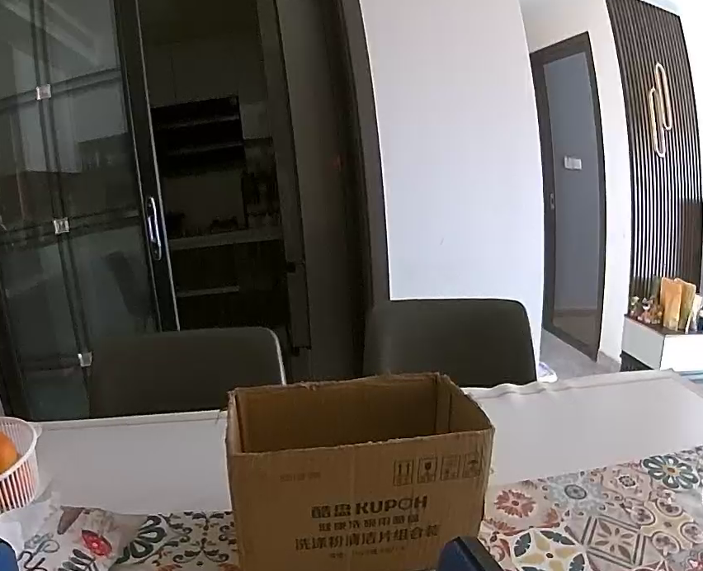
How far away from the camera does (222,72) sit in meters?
3.108

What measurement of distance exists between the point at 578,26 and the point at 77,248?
3186 mm

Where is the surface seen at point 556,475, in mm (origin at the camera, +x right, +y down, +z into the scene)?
(280, 227, 595)

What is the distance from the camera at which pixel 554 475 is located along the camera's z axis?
59.4 centimetres

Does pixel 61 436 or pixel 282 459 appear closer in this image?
pixel 282 459

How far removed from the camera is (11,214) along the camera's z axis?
1501mm

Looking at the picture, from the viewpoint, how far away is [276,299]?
130.94 inches

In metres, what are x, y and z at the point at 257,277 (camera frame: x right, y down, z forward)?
(-0.636, -0.056, 3.415)

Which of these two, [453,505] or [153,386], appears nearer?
[453,505]

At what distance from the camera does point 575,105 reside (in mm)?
3306

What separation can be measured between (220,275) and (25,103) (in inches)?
81.12

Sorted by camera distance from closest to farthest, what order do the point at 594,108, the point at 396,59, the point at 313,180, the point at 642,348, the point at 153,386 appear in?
the point at 153,386 → the point at 396,59 → the point at 313,180 → the point at 642,348 → the point at 594,108

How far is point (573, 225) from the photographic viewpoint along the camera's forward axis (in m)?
3.634

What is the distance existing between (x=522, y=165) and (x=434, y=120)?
0.346 metres

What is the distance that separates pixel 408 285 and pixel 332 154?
1.743ft

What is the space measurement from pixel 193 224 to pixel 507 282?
2.356 metres

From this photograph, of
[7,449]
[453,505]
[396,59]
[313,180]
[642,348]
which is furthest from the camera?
[642,348]

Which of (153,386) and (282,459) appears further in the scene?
(153,386)

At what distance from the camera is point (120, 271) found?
1.613 meters

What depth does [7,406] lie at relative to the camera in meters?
1.590

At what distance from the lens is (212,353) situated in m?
0.862

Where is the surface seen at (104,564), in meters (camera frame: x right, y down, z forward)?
(-0.228, 0.262, 0.384)

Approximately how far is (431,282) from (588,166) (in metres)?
2.414
